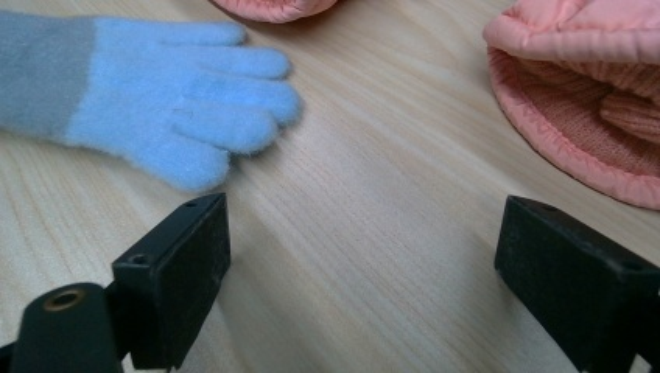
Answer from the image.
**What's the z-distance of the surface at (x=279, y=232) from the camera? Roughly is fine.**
The camera is 11 centimeters from the surface at (x=279, y=232).

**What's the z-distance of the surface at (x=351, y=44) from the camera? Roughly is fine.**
The camera is 15 centimeters from the surface at (x=351, y=44).

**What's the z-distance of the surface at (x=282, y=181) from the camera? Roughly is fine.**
The camera is 12 centimeters from the surface at (x=282, y=181).

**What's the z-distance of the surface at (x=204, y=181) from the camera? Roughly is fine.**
The camera is 10 centimeters from the surface at (x=204, y=181).

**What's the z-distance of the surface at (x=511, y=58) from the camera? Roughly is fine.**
The camera is 13 centimeters from the surface at (x=511, y=58).

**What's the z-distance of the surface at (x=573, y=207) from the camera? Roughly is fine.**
The camera is 11 centimeters from the surface at (x=573, y=207).

